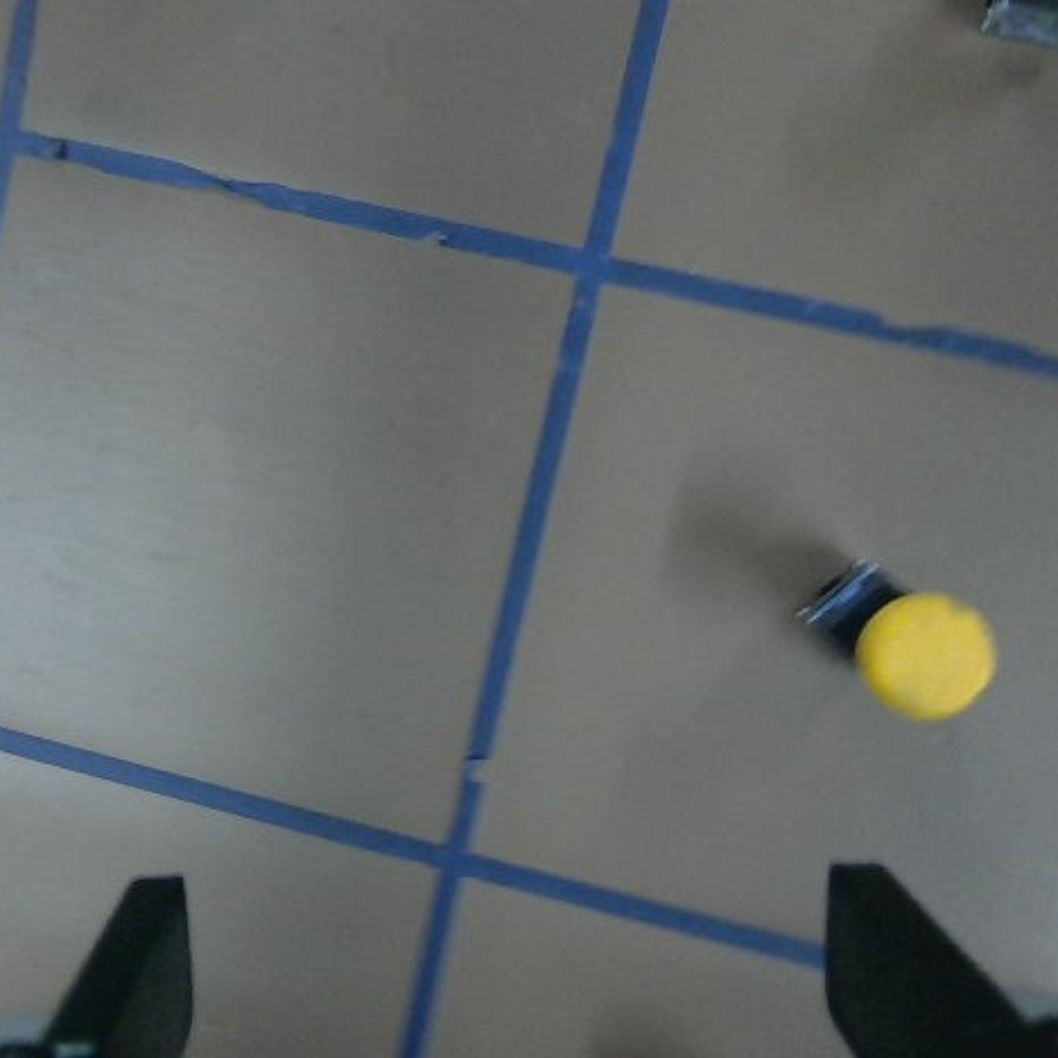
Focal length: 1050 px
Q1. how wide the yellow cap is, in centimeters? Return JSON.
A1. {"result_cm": 3.8}

